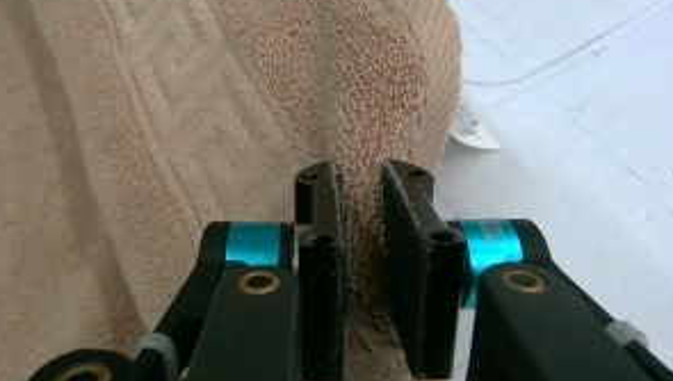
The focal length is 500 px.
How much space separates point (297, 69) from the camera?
0.158 metres

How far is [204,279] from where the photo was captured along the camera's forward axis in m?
0.078

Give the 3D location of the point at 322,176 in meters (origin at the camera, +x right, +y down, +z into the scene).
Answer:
(-0.003, -0.003, 0.103)

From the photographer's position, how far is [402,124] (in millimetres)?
132

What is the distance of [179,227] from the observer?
15.1cm

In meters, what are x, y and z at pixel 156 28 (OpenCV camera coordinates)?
(-0.069, -0.062, 0.186)

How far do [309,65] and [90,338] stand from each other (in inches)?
4.70

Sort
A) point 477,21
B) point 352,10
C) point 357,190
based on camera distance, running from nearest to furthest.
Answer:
point 357,190
point 352,10
point 477,21

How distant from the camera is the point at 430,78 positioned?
13.7cm

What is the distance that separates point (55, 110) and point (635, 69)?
24.4cm

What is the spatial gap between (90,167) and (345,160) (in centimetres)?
10.2

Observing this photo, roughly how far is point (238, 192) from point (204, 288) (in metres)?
0.073

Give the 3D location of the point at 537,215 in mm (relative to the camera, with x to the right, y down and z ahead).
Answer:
(67, 8, 171)

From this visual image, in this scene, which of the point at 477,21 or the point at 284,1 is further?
the point at 477,21

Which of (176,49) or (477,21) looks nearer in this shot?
(176,49)

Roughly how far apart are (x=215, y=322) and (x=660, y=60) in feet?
0.668

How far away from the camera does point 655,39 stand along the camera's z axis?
200mm

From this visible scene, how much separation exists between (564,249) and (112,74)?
171 mm

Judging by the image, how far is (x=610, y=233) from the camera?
0.545ft

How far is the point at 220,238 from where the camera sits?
0.085 m

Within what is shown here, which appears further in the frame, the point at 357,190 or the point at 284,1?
the point at 284,1

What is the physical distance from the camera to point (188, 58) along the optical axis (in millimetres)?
176

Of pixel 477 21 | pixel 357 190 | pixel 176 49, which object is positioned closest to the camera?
pixel 357 190
